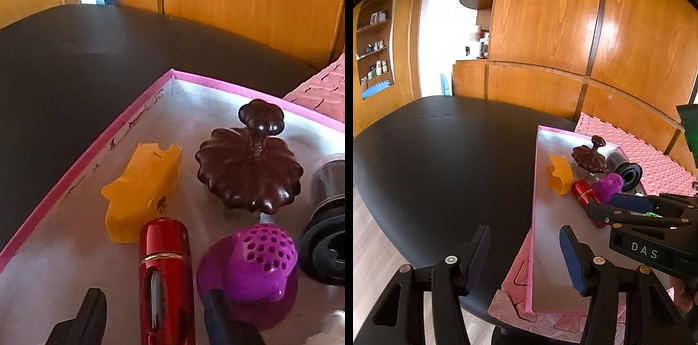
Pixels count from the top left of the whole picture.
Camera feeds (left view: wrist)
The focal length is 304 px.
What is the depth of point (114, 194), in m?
0.160
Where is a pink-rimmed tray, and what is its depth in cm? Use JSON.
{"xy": [24, 236], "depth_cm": 15.0}
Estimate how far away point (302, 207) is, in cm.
17.6
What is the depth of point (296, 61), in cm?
36.0
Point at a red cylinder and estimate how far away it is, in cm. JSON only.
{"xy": [165, 291], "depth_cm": 12.5}
